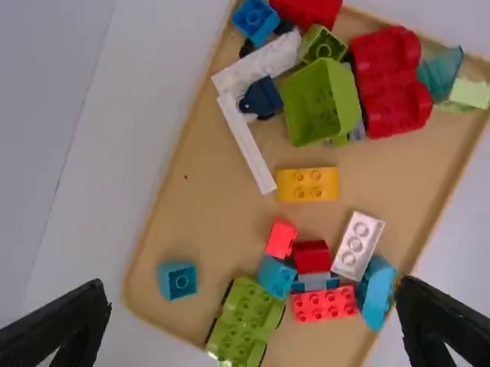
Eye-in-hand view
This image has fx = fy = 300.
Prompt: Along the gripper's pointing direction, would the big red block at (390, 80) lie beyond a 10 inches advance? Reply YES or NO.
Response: NO

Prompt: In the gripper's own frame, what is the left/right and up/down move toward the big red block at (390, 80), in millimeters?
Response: You'd move 122 millimeters right and 41 millimeters up.

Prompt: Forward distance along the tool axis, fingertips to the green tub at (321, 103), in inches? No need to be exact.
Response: Roughly 7 inches.

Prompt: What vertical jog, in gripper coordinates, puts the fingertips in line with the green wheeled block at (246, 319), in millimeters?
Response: Move 182 millimeters down.

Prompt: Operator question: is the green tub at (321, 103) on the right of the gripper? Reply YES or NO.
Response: YES

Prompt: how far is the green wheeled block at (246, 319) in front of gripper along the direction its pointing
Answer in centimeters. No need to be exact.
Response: 14 centimeters.

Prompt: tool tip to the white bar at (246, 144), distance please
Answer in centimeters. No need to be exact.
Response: 19 centimeters away.

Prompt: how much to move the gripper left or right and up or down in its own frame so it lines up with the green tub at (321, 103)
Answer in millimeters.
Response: Move the gripper 58 millimeters right and 25 millimeters up.

